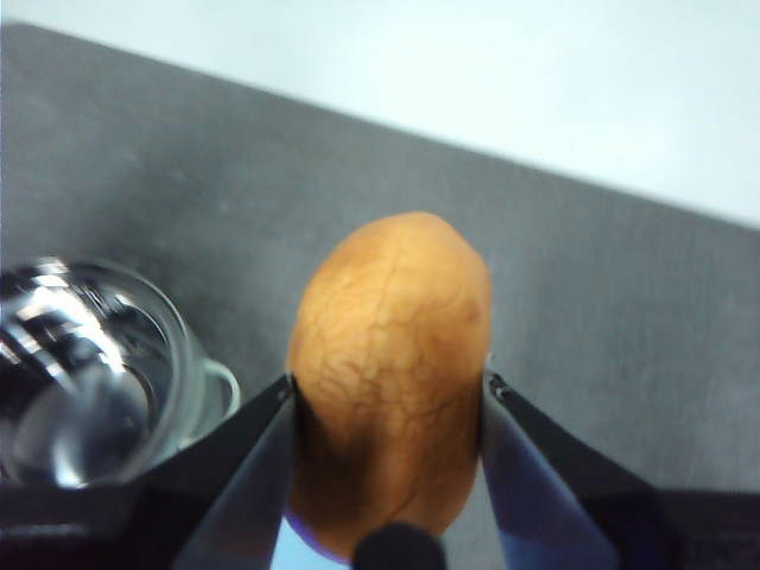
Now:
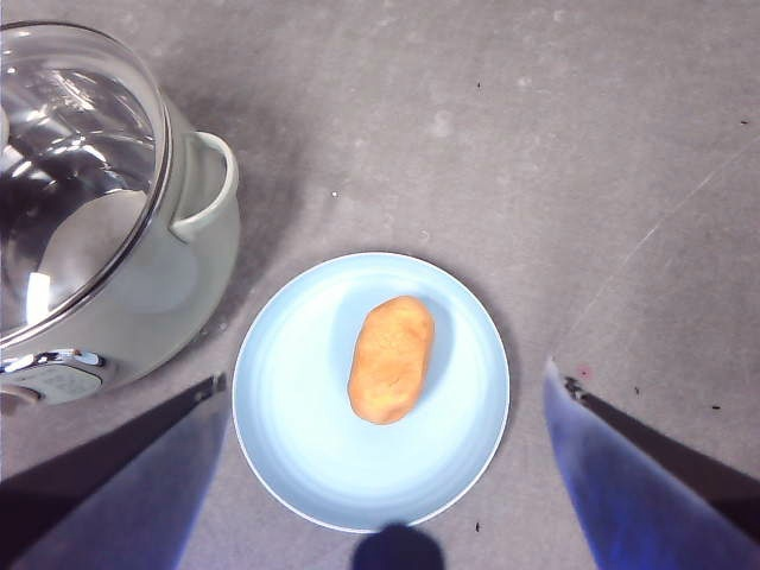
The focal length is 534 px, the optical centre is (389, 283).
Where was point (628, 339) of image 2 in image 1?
hidden
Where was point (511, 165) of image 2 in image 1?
hidden
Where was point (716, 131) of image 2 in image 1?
[606, 380]
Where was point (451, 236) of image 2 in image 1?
hidden
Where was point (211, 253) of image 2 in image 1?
hidden
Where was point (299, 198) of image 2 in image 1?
hidden
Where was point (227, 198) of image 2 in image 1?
hidden
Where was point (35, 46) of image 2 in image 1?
[85, 267]
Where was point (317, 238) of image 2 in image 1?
hidden
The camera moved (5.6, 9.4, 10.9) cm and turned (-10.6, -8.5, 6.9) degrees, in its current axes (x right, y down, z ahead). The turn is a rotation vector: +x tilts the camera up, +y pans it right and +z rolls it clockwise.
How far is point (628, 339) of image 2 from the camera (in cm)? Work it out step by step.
Same point in image 1: hidden, so can't triangulate
Depth ≈ 40.1 cm
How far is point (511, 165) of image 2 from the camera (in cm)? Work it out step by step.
Same point in image 1: hidden, so can't triangulate
Depth ≈ 46.3 cm
